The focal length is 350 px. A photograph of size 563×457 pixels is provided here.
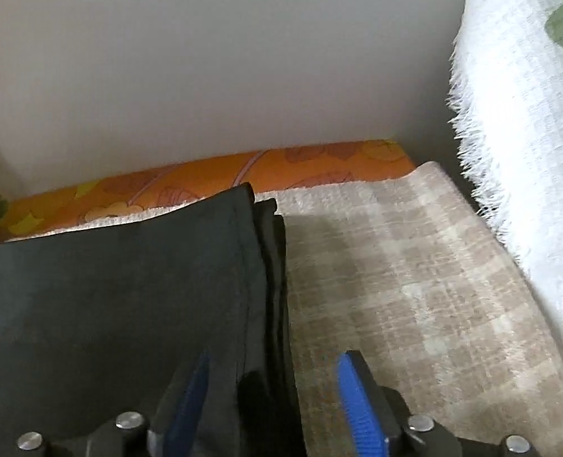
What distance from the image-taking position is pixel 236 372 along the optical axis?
5.62 inches

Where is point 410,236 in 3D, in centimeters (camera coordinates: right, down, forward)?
(9.1, 0.4, 23.1)

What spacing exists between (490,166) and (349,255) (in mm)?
126

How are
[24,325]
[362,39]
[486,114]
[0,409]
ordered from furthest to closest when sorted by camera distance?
[362,39] > [486,114] > [24,325] > [0,409]

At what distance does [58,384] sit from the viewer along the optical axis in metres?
0.140

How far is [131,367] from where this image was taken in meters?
0.148

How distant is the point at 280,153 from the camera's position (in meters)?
0.319

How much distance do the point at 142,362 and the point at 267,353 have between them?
0.063 meters

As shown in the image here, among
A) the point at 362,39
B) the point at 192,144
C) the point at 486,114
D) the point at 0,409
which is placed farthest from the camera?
the point at 192,144

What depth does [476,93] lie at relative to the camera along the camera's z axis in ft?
0.709

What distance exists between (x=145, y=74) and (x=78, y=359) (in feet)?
0.731

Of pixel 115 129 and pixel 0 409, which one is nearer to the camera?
pixel 0 409

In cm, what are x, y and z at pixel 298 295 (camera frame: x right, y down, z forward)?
(1.0, 4.0, 20.6)

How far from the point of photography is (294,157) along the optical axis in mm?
313

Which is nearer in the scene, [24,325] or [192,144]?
[24,325]

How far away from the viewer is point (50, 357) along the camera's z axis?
6.00 inches

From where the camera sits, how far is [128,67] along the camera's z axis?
24.4 cm

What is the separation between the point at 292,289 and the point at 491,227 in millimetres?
154

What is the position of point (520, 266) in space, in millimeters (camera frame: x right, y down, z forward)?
(169, 23, 200)

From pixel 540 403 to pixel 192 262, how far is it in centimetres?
21.9

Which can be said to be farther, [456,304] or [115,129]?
[115,129]

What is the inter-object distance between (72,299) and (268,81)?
0.225 m

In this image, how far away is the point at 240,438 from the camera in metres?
0.125
